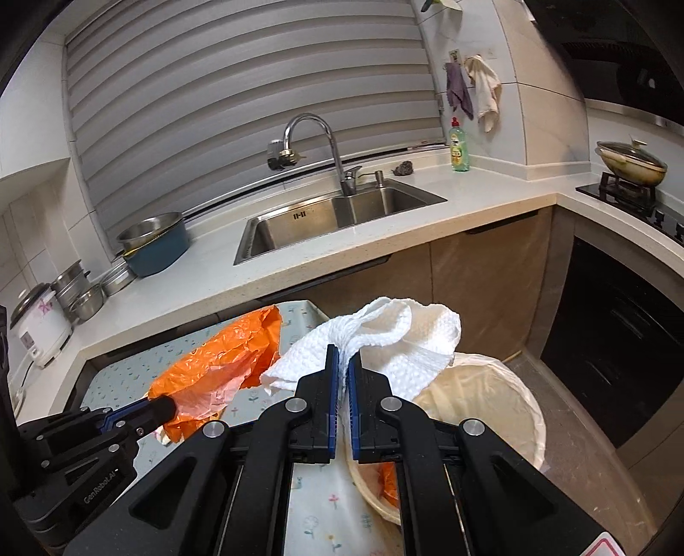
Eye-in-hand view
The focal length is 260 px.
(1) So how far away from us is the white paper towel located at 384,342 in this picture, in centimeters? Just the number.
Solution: 12.9
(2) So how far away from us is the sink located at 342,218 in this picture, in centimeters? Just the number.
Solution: 98.7
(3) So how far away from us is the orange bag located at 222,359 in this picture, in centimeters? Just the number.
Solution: 15.6
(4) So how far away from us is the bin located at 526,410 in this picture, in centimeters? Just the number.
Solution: 25.8
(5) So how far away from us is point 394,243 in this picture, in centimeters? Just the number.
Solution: 54.7
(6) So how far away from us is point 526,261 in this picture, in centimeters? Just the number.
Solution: 71.0
